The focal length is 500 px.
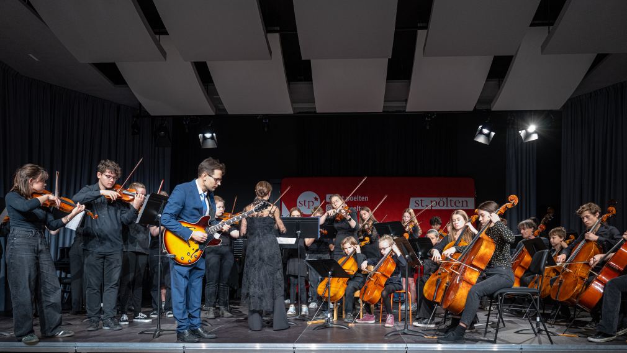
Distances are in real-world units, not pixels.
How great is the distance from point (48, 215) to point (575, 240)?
6.21 meters

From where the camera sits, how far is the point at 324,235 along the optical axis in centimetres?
705

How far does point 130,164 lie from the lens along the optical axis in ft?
31.7

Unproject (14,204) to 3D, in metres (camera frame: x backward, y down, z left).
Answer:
(-4.59, 0.25, 2.74)

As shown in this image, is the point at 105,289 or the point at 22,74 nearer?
the point at 105,289

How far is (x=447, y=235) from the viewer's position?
19.8ft

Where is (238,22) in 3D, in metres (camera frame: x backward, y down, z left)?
(-6.40, -1.96, 0.96)

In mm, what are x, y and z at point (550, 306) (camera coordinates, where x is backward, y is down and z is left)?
(-8312, 2148, -3931)

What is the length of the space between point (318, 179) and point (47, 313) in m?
6.40

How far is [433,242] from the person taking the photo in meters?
7.00

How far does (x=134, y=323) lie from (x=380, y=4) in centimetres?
486

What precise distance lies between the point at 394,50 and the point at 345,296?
4.37 meters

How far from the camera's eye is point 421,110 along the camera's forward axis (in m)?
8.68

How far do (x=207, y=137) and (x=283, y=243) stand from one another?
11.4ft

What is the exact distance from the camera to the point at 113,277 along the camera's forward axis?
5.43m

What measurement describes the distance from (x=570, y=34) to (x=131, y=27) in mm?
5617

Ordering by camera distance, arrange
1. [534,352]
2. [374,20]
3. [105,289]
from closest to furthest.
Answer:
[534,352]
[105,289]
[374,20]

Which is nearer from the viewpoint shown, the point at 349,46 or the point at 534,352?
the point at 534,352

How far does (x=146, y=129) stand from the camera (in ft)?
33.2

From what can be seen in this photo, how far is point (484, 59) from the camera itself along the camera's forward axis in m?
7.59

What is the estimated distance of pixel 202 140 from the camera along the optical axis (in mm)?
9352

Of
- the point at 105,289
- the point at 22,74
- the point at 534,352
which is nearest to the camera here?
the point at 534,352

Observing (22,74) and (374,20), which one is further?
(22,74)
